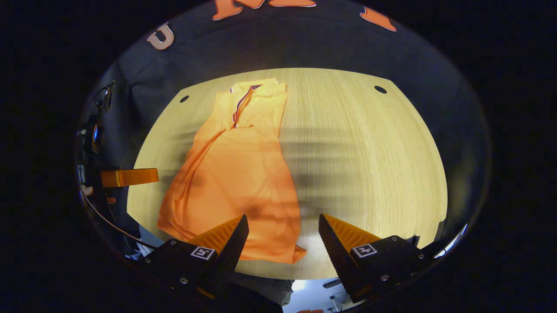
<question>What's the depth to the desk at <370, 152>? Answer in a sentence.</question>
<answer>From where the picture was taken, the desk at <370, 152> is about 0.255m away.</answer>
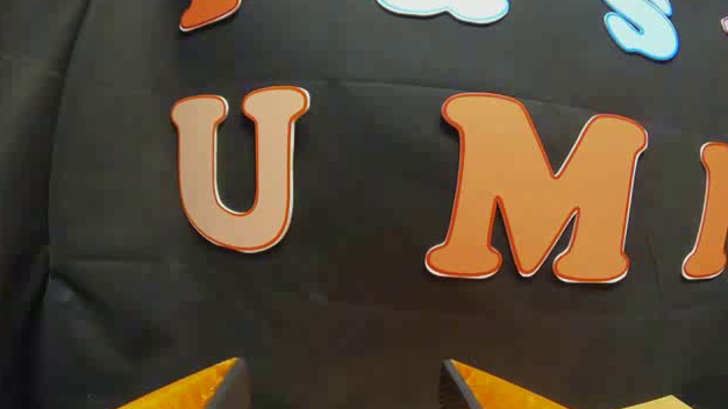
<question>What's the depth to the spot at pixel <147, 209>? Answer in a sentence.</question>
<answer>From where the picture was taken, the spot at pixel <147, 209> is about 0.651m away.</answer>
